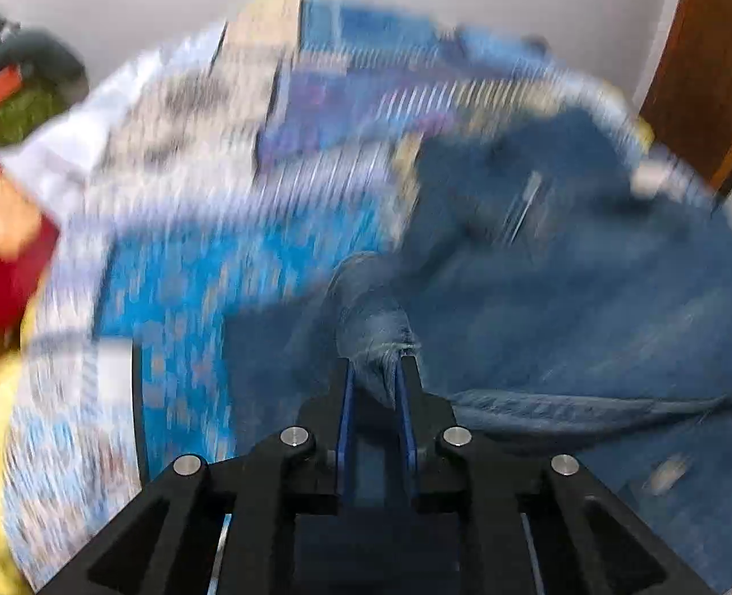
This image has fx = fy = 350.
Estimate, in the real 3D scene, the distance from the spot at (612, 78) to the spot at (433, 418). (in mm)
Approx. 2320 mm
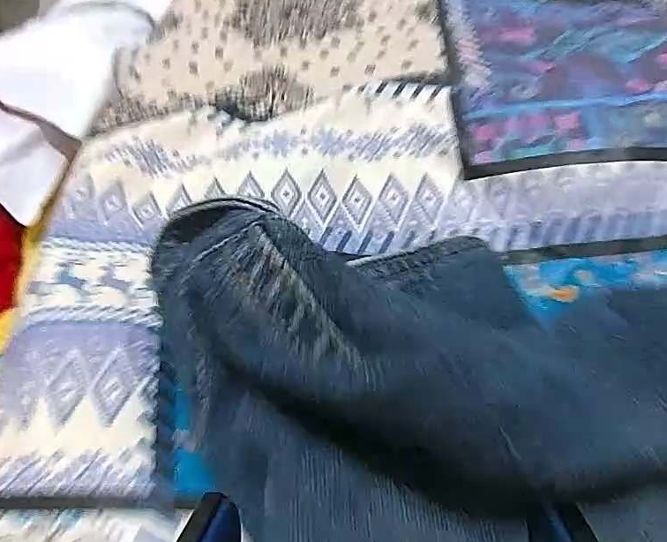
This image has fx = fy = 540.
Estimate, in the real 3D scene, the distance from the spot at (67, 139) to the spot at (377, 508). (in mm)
Approx. 337 mm
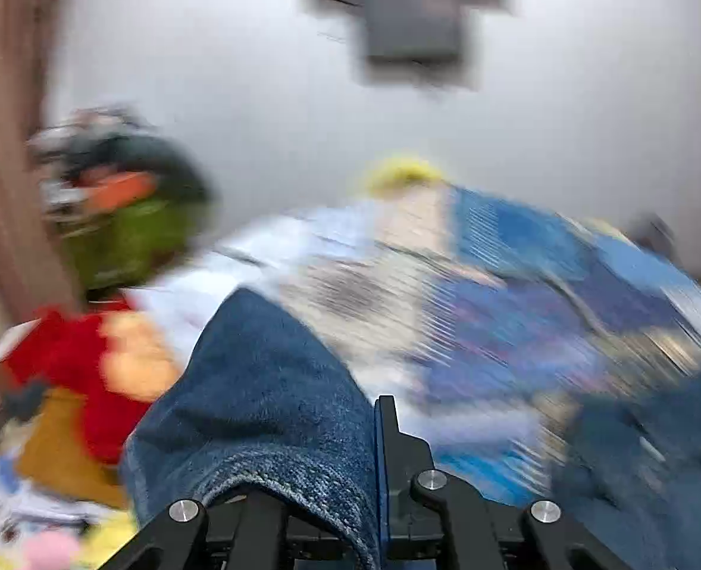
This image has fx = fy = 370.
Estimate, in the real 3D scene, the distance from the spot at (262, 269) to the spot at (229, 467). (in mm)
Approx. 548 mm
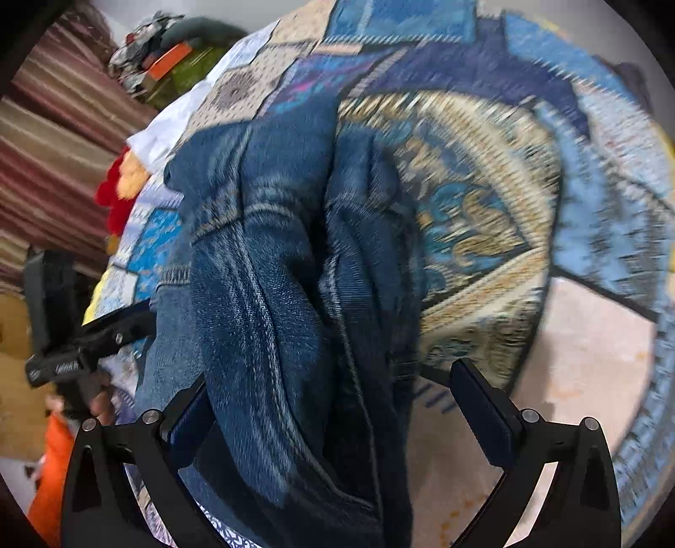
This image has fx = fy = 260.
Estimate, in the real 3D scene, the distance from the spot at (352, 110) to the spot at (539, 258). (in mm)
Approx. 158 mm
